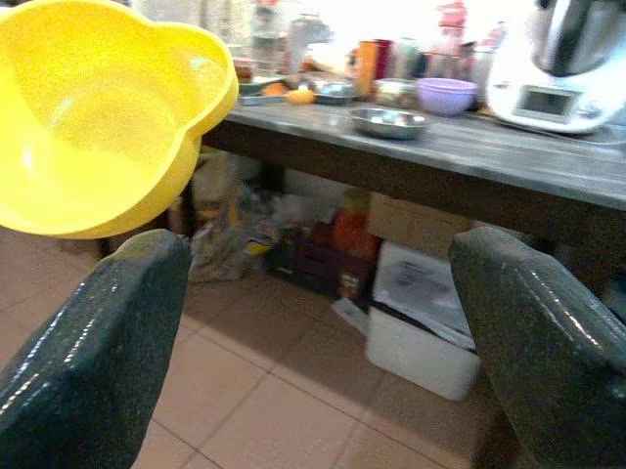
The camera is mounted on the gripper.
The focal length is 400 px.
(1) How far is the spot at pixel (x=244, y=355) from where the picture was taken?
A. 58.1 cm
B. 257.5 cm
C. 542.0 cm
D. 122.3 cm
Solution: D
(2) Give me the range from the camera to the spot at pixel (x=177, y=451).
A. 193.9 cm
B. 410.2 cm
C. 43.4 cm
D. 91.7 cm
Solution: D
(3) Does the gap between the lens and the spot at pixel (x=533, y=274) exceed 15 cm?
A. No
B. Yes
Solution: A
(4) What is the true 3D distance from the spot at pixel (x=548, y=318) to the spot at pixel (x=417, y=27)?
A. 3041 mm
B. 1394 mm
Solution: B
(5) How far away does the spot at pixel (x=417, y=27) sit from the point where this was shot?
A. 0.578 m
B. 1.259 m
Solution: B
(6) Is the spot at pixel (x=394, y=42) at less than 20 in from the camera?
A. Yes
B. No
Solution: B
